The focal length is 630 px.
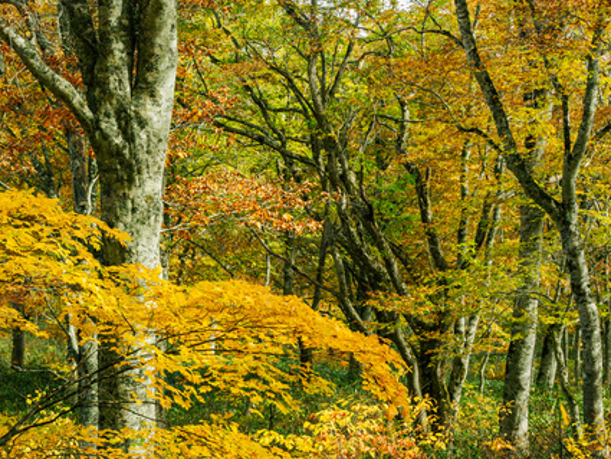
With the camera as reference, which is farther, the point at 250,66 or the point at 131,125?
the point at 250,66

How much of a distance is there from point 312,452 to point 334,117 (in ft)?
27.5

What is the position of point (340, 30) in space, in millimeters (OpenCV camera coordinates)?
(478, -3466, 11707)

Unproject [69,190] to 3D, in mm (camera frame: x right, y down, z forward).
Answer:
(-4848, -802, 12285)

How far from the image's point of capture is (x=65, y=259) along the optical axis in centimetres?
313

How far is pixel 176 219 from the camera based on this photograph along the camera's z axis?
410 inches

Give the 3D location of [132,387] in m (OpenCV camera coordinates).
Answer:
(-1.14, 1.04, 3.95)

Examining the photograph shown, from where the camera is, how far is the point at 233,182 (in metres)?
9.83

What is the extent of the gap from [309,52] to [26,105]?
16.4 feet

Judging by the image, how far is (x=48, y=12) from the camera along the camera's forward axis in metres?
10.3

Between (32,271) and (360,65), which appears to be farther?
(360,65)

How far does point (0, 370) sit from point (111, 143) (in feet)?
53.3

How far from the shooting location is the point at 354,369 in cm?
1922

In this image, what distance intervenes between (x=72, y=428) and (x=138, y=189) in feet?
5.81

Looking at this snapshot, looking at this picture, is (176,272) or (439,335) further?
(176,272)

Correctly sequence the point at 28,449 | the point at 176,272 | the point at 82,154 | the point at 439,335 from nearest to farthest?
the point at 28,449, the point at 82,154, the point at 439,335, the point at 176,272

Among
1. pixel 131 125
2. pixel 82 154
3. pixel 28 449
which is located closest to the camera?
pixel 28 449

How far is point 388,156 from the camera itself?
48.4 feet

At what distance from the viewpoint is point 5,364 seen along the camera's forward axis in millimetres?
18285

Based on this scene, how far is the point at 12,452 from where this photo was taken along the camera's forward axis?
3.59m

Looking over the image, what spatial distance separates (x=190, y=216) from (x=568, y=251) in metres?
5.00

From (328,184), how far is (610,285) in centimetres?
490

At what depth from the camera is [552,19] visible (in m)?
8.74
